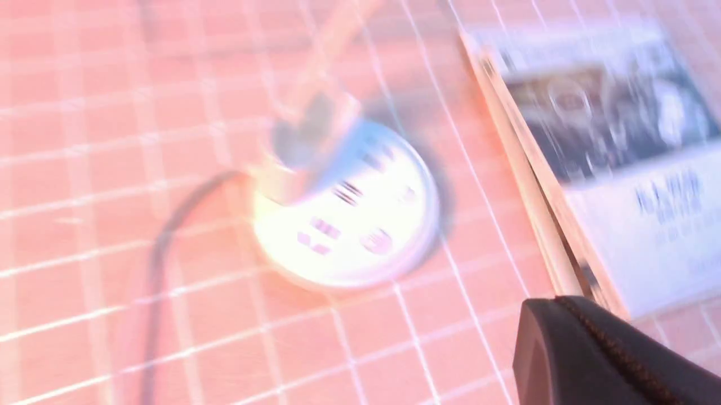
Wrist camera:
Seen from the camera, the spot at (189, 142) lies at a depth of 0.370 m.
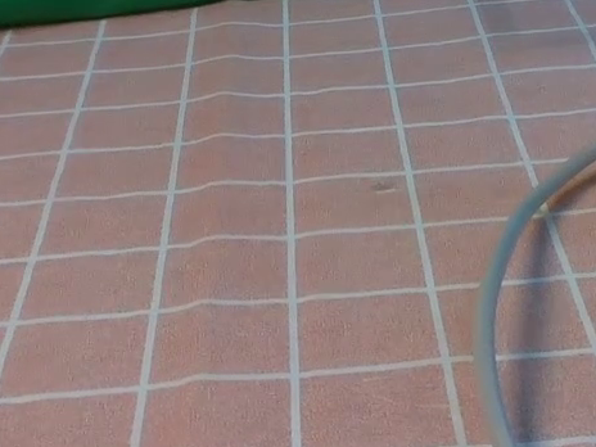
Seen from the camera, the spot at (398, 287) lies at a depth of 0.394 m.
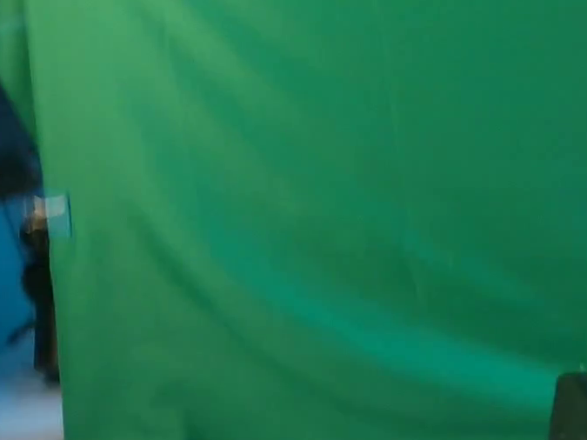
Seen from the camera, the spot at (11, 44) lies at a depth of 0.704 m.
